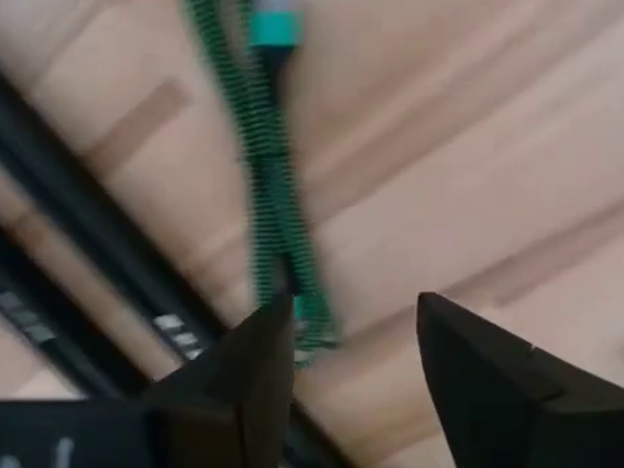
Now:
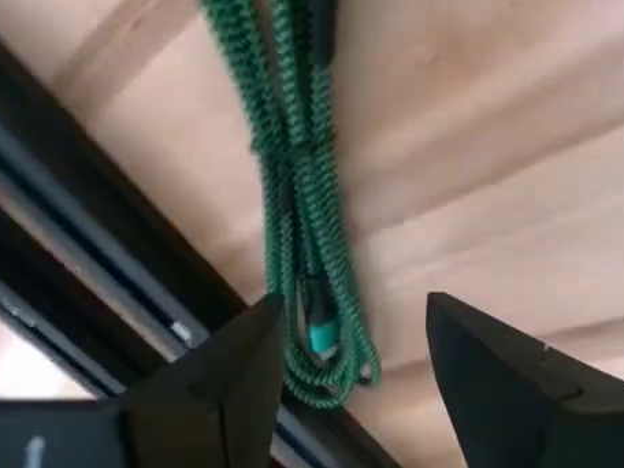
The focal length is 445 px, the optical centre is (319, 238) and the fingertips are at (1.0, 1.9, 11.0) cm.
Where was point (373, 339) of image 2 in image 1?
[332, 308]
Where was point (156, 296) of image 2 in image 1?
[157, 298]
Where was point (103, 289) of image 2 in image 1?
[115, 302]
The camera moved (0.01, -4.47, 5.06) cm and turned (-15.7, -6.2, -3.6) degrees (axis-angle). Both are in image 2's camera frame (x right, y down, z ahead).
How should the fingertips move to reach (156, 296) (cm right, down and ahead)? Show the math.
In image 1: (157, 298)
Lens distortion: small
With the camera's turn undone = (157, 298) rotated by (15.7, 6.2, 3.6) degrees = (210, 167)
Shift in y = 167 − 296 = -129 px
Pixels from centre = 167 − 238 = -71 px
Depth = (focal length × move down − pixels from centre × move ahead) ÷ shift = (445 × (-4.47) − (-71) × 5.06) ÷ (-129) = (-1989.15 − (-359.26)) ÷ (-129) = -1629.89 ÷ (-129) = 12.6 cm
Right of the camera = (x − centre x) × depth ÷ focal length = (156 − 319) × 12.6 ÷ 445 = -4.6 cm
Down from the camera = (y − centre y) × depth ÷ focal length = (296 − 238) × 12.6 ÷ 445 = 1.6 cm
From the fingertips = (right, down, depth) − fingertips = (-4.6, 1.6, 12.6) − (1.0, 1.9, 11.0) = (-5.6, -0.3, 1.6) cm
If I closed now, would that point be between the fingertips? no
